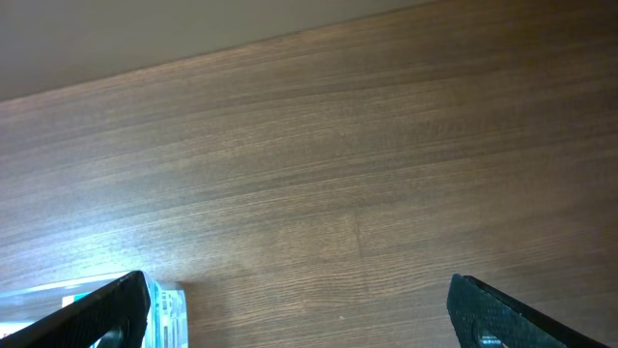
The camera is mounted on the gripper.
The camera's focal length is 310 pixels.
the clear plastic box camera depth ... 32.4 centimetres
